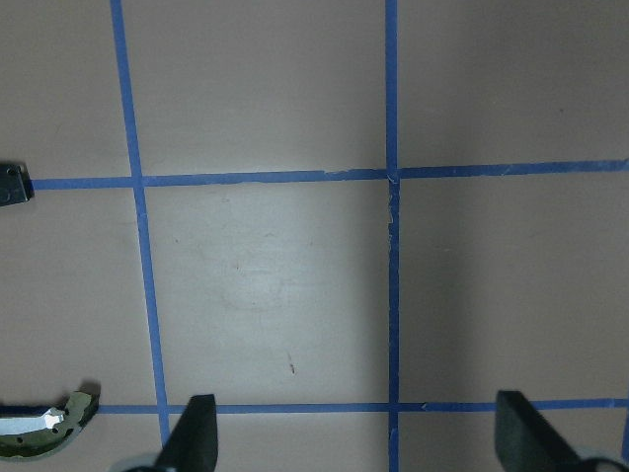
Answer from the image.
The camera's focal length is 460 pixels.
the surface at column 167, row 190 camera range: 434 mm.
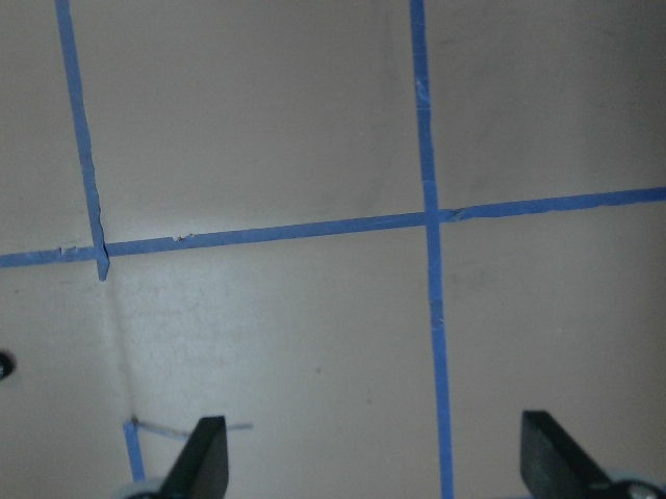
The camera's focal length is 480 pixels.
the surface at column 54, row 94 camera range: 344 mm.
